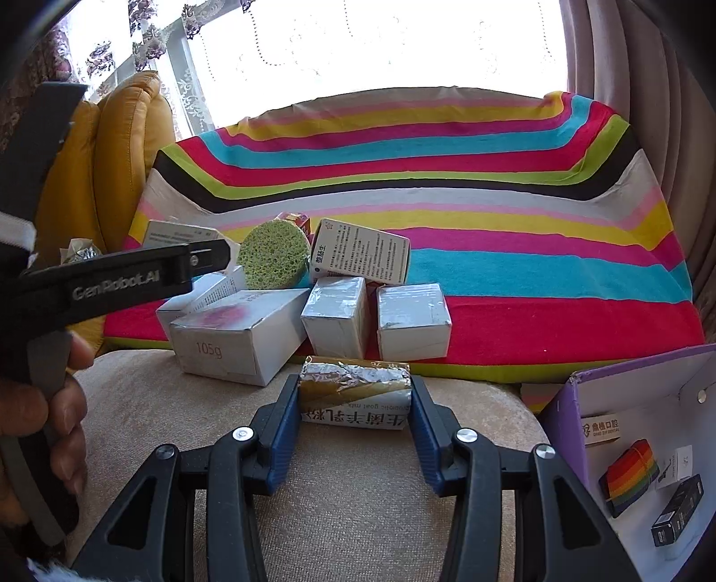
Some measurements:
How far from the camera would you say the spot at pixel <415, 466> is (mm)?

92 millimetres or so.

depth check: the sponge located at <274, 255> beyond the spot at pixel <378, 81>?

No

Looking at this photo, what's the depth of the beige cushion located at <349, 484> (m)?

Roughly 0.084 metres.

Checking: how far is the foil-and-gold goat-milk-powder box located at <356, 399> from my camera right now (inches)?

Its depth is about 4.0 inches.

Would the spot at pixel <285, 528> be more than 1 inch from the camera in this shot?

Yes

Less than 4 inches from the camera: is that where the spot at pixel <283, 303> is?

No

